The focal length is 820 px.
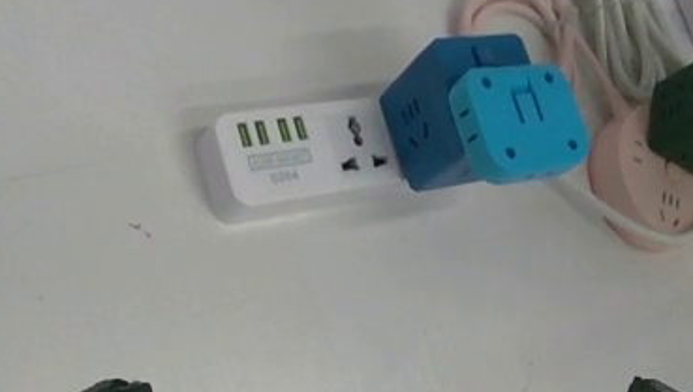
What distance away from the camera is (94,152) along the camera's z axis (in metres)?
0.409

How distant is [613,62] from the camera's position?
1.864ft

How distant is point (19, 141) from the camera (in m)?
0.397

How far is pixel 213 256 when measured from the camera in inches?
16.38

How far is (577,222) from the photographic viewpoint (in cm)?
53.3

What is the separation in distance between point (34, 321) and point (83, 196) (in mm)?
66

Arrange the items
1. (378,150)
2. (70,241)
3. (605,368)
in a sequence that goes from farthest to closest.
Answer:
(605,368) > (378,150) > (70,241)

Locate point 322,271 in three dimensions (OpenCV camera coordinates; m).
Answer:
(-0.010, 0.040, 0.440)

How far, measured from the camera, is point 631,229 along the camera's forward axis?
52.1 cm

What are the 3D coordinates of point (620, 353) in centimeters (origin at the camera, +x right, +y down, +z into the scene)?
(18.8, 10.4, 51.9)

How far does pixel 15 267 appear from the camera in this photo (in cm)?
37.4

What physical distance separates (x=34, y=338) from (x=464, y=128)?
22.4 centimetres

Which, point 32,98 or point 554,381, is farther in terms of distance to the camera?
point 554,381

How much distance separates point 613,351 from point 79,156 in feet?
1.147

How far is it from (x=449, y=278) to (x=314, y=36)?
164 millimetres

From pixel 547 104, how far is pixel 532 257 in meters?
0.135

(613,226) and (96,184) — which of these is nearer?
(96,184)

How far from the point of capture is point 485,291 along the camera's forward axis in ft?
1.589

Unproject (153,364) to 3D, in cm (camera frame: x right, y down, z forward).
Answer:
(-9.0, 8.0, 38.5)

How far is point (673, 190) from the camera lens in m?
0.542

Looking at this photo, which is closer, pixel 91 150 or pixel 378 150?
pixel 91 150

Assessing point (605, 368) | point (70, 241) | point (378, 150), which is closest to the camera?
point (70, 241)

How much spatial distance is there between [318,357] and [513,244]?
0.512 feet
